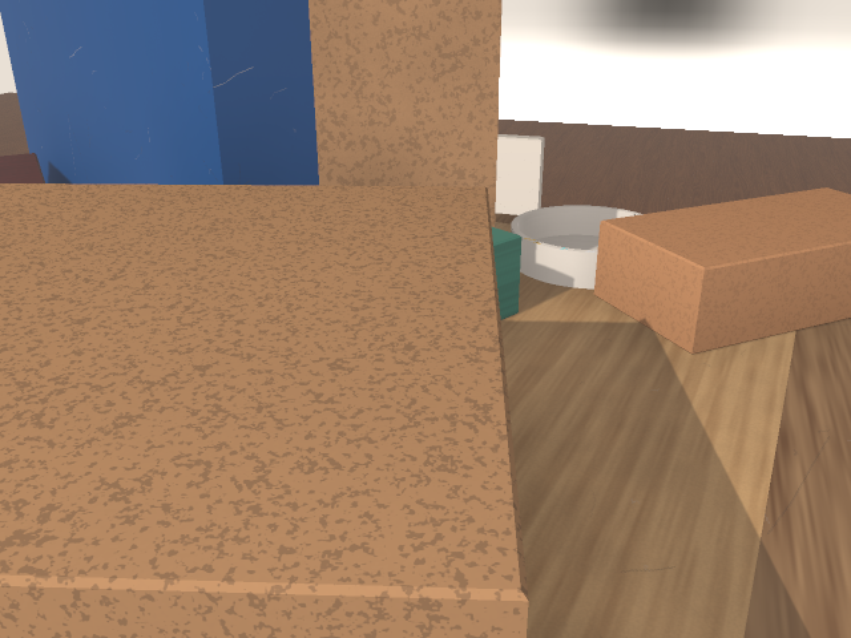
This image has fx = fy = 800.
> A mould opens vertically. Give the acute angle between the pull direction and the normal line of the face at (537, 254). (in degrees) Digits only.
89
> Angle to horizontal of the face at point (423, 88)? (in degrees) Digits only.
90
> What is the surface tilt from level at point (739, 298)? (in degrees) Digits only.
90
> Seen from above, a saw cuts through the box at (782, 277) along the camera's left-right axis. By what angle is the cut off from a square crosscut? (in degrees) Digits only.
67
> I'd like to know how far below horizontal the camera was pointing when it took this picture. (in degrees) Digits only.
24
